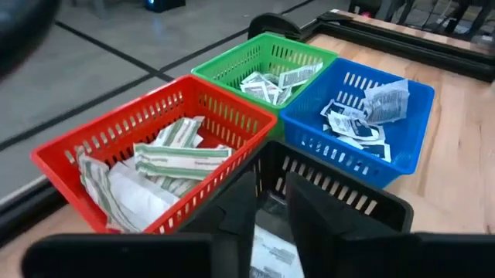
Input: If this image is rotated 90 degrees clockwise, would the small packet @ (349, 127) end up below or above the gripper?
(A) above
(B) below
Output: B
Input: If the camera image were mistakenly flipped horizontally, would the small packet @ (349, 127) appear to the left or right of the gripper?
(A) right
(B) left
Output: B
